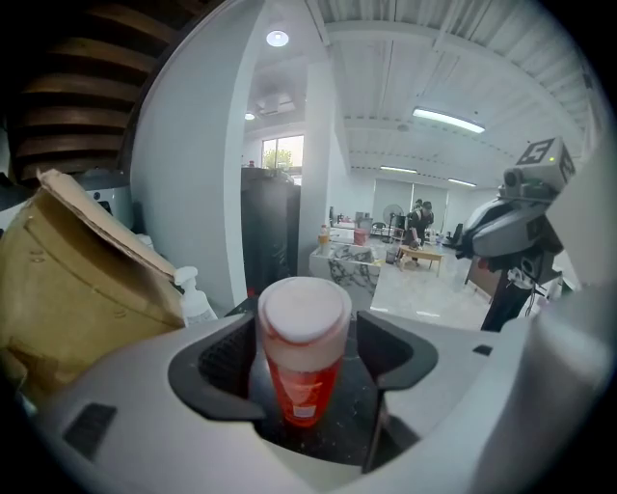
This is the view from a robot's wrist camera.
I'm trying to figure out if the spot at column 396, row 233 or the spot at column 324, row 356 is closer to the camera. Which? the spot at column 324, row 356
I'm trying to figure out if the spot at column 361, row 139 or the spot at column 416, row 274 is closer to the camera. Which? the spot at column 416, row 274
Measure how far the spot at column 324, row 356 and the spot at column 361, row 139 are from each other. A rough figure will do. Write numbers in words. four hundred sixty-three centimetres
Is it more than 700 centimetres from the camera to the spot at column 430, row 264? no
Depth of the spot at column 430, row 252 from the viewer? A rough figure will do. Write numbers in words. two hundred seventy-nine centimetres
